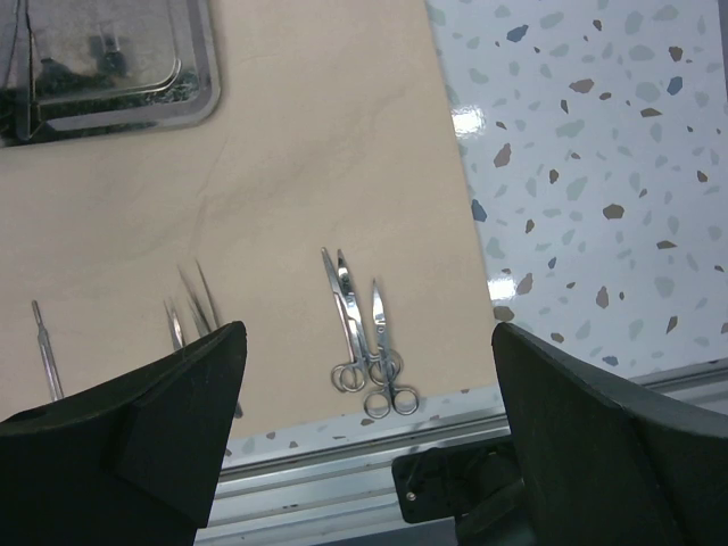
Report the depth value at the spot at (180, 199).
[A] 7.9 inches
[B] 16.0 inches
=> B
As seen in the photo, which lies farther from the camera: the spot at (54, 524) or the spot at (327, 478)?
[A] the spot at (54, 524)
[B] the spot at (327, 478)
=> B
Say the depth of the spot at (468, 529).
[A] 27.9 inches
[B] 13.1 inches
[C] 6.2 inches
[D] 59.2 inches
=> B
Report the depth value at the spot at (531, 61).
[A] 30.2 inches
[B] 21.3 inches
[C] 15.1 inches
[D] 42.6 inches
=> C
How far is the spot at (687, 246) from me, looking through this camera?
[A] 87.9 inches
[B] 28.3 inches
[C] 49.8 inches
[D] 16.0 inches
=> D
From the camera, how far is the spot at (324, 178)?
[A] 15.8 inches
[B] 10.3 inches
[C] 24.2 inches
=> A
